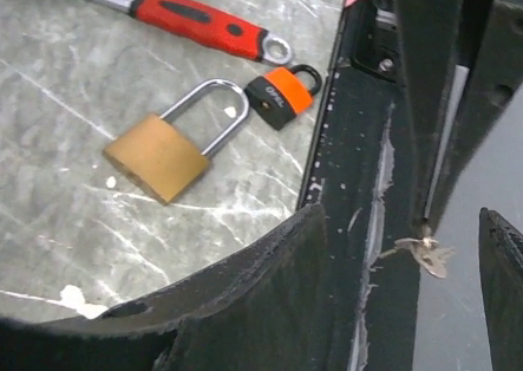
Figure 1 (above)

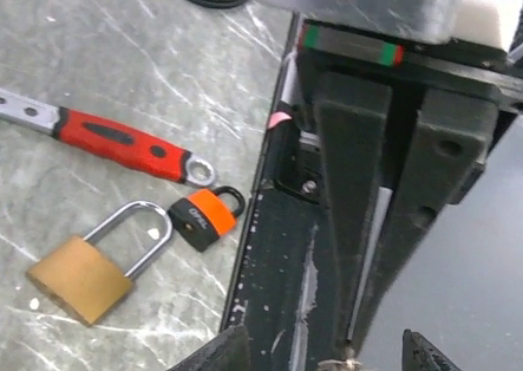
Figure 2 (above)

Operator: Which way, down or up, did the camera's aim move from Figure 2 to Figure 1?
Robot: down
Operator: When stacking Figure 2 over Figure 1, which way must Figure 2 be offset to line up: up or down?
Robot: up
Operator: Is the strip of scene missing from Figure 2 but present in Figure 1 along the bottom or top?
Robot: bottom
